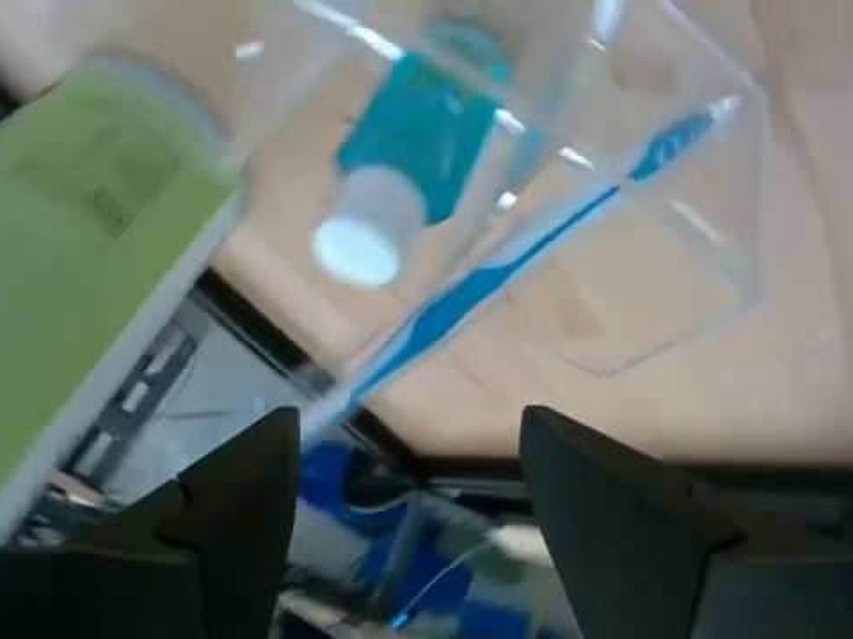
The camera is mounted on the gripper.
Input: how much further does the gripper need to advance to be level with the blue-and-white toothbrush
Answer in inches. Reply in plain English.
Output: In the pointing direction, the distance still to close between the jaws and the blue-and-white toothbrush is 5.3 inches.
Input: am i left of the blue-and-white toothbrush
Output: Yes
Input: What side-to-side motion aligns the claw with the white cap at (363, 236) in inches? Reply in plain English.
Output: For the fingers to line up with the white cap at (363, 236), the hand should shift 0.3 inches to the left.
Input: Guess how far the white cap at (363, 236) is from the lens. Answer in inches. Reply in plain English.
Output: The range from the camera to the white cap at (363, 236) is 5.6 inches.
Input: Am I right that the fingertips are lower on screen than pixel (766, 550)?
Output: No.
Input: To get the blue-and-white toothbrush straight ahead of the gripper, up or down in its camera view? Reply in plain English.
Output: In the wrist camera frame, the gripper points at the blue-and-white toothbrush by going up.
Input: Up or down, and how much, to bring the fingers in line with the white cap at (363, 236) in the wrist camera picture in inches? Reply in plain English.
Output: The up/down offset of the white cap at (363, 236) from the tool axis, in the end effector's frame, is 1.1 inches up.
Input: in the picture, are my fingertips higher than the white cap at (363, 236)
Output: No.
